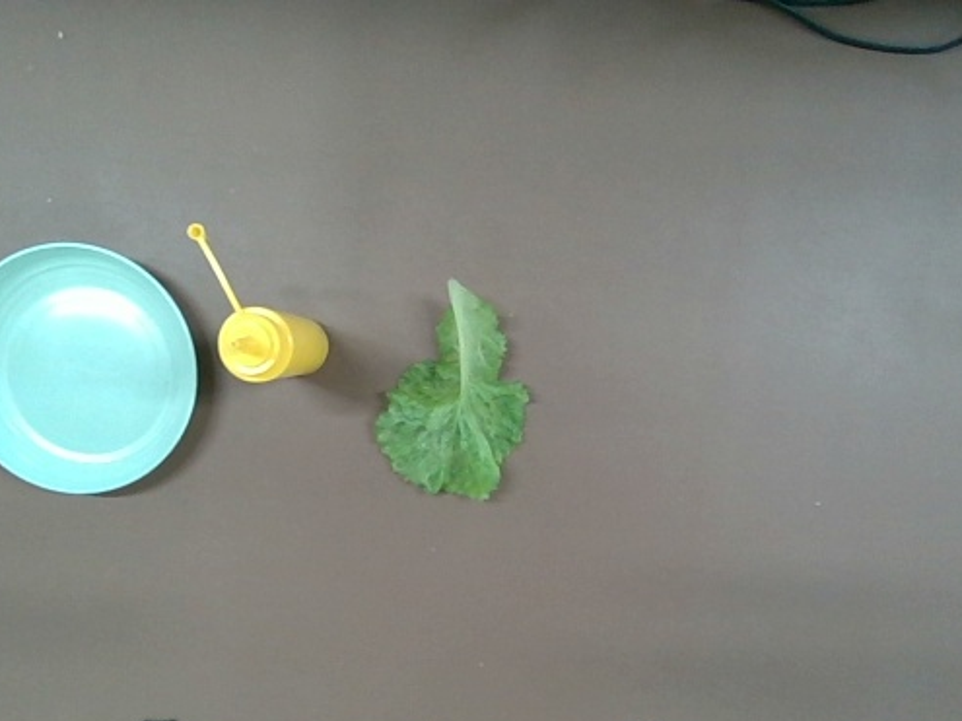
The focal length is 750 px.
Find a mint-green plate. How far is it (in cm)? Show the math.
Pixel: (70, 358)
Opposite edges: (73, 243), (73, 492)
Size in pixels = 492 - 243 = 249 px
Actual size ≈ 19.8 cm
Depth = focal length · actual size / size in pixels = 750 · 19.8 / 249 = 59.6 cm
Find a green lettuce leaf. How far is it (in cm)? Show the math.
Pixel: (449, 426)
Opposite edges: (418, 484), (502, 332)
Size in pixels = √((502 - 418)² + (484 - 332)²) = 174 px
Actual size ≈ 14.0 cm
Depth = focal length · actual size / size in pixels = 750 · 14.0 / 174 = 60.3 cm
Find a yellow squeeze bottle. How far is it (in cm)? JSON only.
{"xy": [269, 344], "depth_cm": 46.6}
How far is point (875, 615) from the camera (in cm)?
64.1
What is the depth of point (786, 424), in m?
0.620
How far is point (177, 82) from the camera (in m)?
0.587
